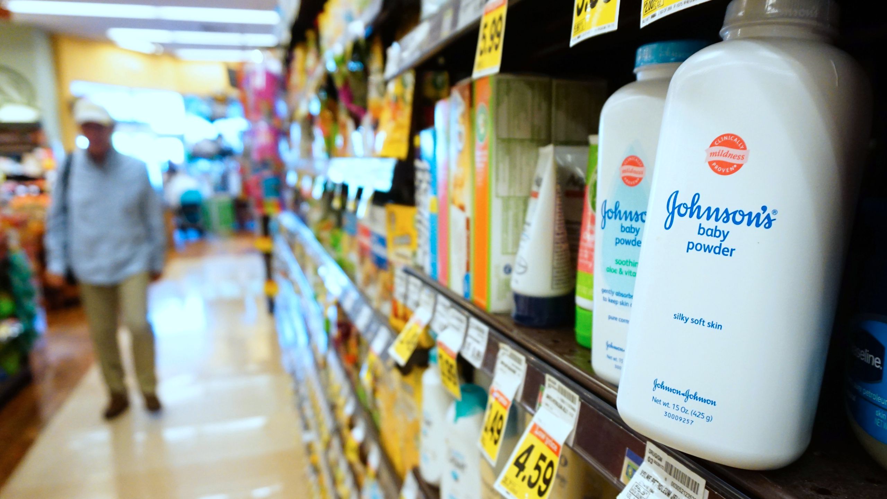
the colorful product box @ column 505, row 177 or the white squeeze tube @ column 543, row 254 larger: colorful product box
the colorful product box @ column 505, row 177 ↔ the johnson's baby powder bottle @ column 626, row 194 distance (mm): 156
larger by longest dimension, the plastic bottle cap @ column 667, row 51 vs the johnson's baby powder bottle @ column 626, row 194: johnson's baby powder bottle
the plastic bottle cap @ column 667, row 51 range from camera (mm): 340
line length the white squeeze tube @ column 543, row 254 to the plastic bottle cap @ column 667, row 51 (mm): 178
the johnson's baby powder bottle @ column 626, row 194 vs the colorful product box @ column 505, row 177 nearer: johnson's baby powder bottle
